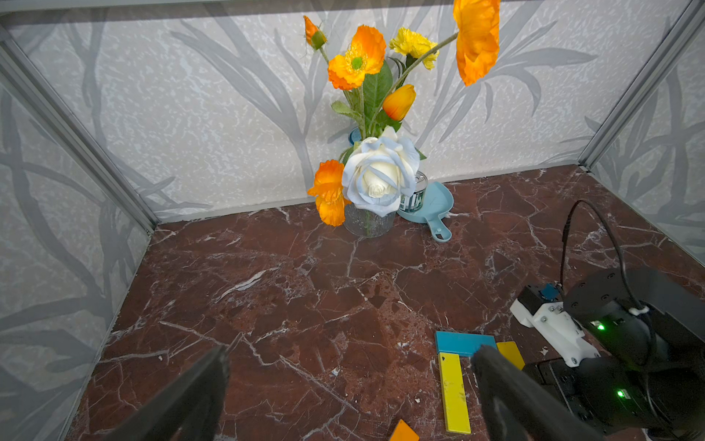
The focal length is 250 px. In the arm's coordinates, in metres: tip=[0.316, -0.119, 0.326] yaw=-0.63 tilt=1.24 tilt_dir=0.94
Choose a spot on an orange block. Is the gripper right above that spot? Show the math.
Orange block: at (402, 427)
Going straight down, the gripper lands at: (352, 440)
Offset right in the picture ≈ 0.065 m
Offset up in the picture ≈ 0.011 m
Picture right, in the arm's axes = (cos(yaw), sin(yaw)) = (cos(-0.63), sin(-0.63)) = (0.808, -0.589)
Picture up, in the arm's axes = (-sin(yaw), cos(yaw)) = (0.589, 0.808)
Move = offset right × picture right + offset up × picture up = 0.065 × (0.808, -0.589) + 0.011 × (0.589, 0.808) = (0.059, -0.029) m
Target = tip + move = (0.316, -0.119) + (0.059, -0.029) = (0.375, -0.148) m
Distance to move = √(0.059² + (-0.029)²) = 0.066 m
Lined up (within 0.02 m)? 0.066 ≥ 0.02, so no
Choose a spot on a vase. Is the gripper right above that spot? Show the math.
Vase: at (363, 222)
Going straight down, the gripper lands at: (352, 440)
Offset right in the picture ≈ 0.026 m
Offset up in the picture ≈ 0.329 m
Picture right, in the arm's axes = (cos(yaw), sin(yaw)) = (cos(-0.63), sin(-0.63)) = (0.808, -0.589)
Picture up, in the arm's axes = (-sin(yaw), cos(yaw)) = (0.589, 0.808)
Move = offset right × picture right + offset up × picture up = 0.026 × (0.808, -0.589) + 0.329 × (0.589, 0.808) = (0.215, 0.251) m
Target = tip + move = (0.316, -0.119) + (0.215, 0.251) = (0.531, 0.132) m
Distance to move = √(0.215² + 0.251²) = 0.330 m
Lined up (within 0.02 m)? 0.330 ≥ 0.02, so no
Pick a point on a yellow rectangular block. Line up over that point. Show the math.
Yellow rectangular block: at (449, 360)
Going straight down, the gripper lands at: (352, 440)
Offset right in the picture ≈ 0.146 m
Offset up in the picture ≈ 0.085 m
Picture right, in the arm's axes = (cos(yaw), sin(yaw)) = (cos(-0.63), sin(-0.63)) = (0.808, -0.589)
Picture up, in the arm's axes = (-sin(yaw), cos(yaw)) = (0.589, 0.808)
Move = offset right × picture right + offset up × picture up = 0.146 × (0.808, -0.589) + 0.085 × (0.589, 0.808) = (0.168, -0.017) m
Target = tip + move = (0.316, -0.119) + (0.168, -0.017) = (0.484, -0.136) m
Distance to move = √(0.168² + (-0.017)²) = 0.169 m
Already lined up (within 0.02 m)? 0.169 ≥ 0.02, so no
